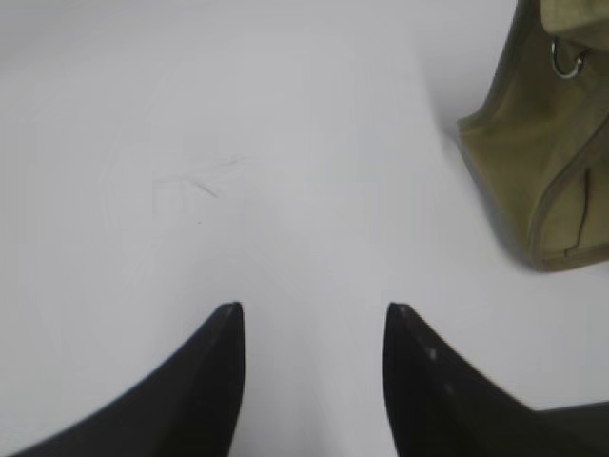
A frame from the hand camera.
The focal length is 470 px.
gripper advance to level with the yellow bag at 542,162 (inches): 9.2
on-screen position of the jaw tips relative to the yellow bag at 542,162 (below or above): below
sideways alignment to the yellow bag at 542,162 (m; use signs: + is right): +0.169
